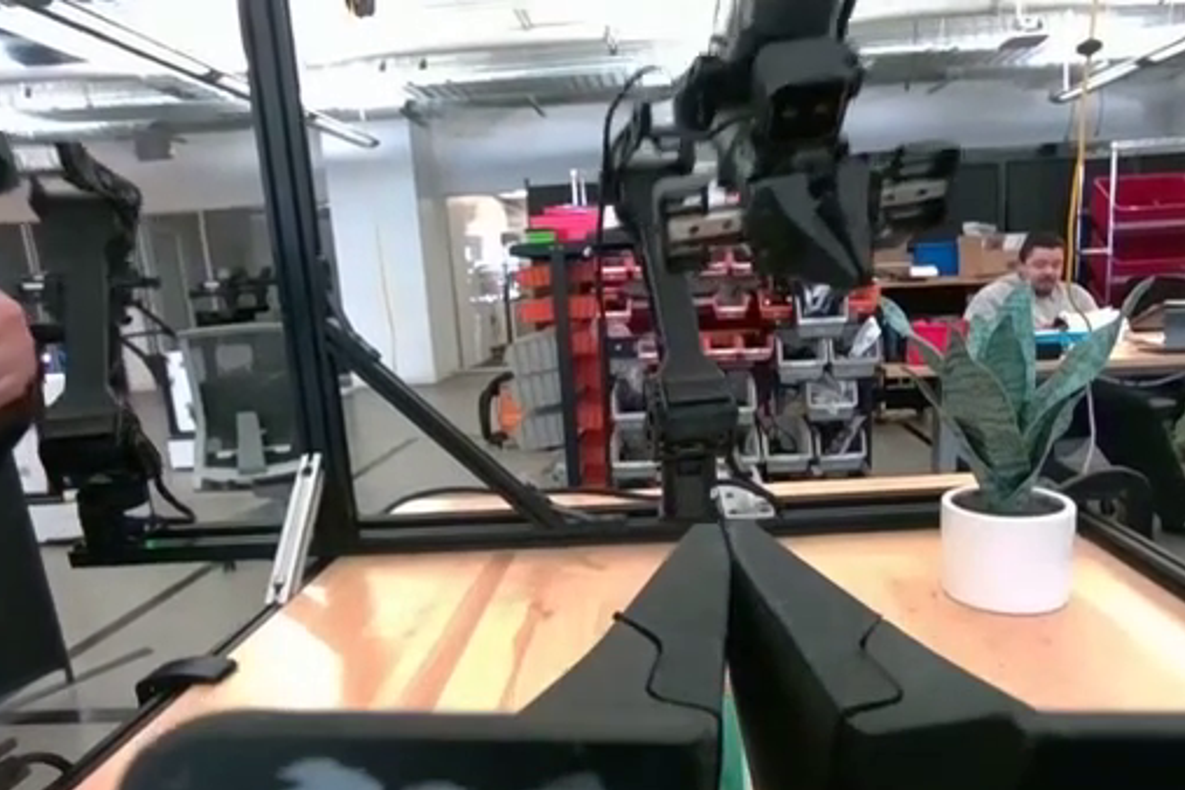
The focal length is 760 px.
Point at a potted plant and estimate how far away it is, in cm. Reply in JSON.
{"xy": [1003, 410], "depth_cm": 53.5}
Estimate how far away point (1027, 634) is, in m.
0.528
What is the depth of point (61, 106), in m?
4.493
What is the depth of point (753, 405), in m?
2.298
